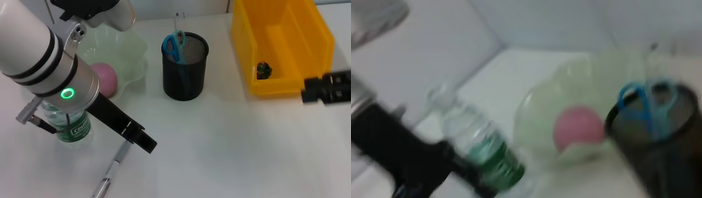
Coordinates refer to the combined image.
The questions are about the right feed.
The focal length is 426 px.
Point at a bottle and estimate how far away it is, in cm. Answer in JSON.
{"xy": [489, 152], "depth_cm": 50.1}
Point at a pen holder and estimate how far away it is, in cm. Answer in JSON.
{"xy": [671, 155], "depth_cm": 35.0}
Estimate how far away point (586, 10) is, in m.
0.690
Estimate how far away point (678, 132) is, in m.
0.339
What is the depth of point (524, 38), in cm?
92.0
